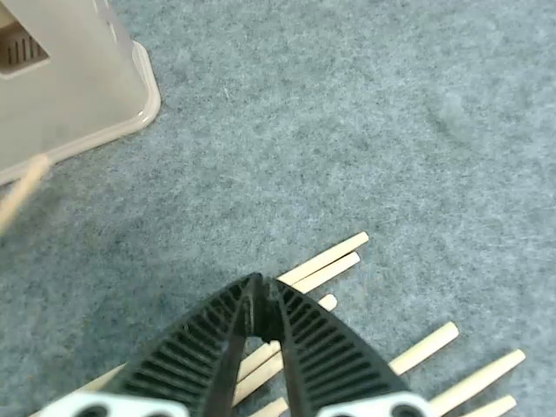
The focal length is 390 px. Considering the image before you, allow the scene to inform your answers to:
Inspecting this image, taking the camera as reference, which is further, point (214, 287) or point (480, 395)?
point (214, 287)

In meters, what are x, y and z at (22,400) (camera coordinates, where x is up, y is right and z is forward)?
(-0.080, -0.112, 0.163)

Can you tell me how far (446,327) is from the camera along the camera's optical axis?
0.499 feet

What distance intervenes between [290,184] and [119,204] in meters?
0.087

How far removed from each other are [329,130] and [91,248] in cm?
13.1

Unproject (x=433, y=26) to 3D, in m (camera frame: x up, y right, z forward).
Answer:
(0.104, 0.083, 0.223)

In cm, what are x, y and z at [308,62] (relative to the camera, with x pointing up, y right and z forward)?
(8.3, 1.2, 22.3)

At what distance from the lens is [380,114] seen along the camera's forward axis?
0.202 m

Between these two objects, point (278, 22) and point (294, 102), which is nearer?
point (294, 102)

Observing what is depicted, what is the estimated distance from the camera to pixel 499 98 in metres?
0.198

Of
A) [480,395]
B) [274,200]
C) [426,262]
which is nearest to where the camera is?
[480,395]

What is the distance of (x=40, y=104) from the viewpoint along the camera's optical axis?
0.185m

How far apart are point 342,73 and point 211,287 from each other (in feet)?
0.439

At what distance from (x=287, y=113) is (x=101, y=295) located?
12.7 cm

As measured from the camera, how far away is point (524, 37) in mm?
212

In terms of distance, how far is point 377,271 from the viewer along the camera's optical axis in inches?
6.60

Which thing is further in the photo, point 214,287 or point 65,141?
point 65,141

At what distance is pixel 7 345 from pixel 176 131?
0.419 ft

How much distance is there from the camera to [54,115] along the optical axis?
0.634ft

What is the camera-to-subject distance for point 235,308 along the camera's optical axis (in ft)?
0.354

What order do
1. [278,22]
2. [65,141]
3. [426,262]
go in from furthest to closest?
[278,22] → [65,141] → [426,262]

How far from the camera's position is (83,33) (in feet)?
0.547

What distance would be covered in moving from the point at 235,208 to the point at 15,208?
0.389ft
